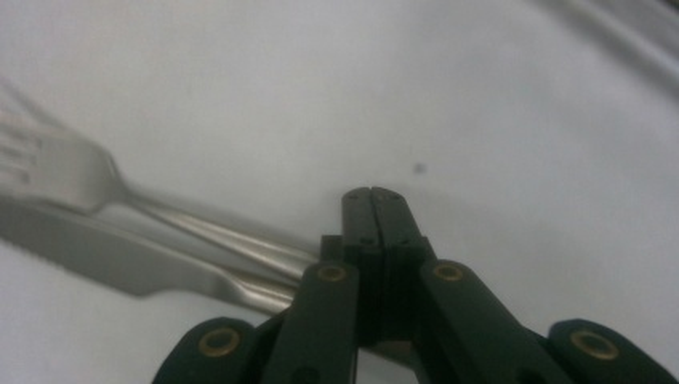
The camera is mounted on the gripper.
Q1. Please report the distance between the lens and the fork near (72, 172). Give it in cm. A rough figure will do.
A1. Looks like 11cm.

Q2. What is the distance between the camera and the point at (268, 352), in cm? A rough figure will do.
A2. I'd say 6cm.

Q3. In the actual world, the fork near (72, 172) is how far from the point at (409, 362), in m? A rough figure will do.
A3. I'd say 0.12m.

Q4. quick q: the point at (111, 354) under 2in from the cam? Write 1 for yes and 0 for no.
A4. 0

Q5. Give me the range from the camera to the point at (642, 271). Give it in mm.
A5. Close to 107mm.

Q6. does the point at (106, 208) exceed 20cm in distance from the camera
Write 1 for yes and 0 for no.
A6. 0

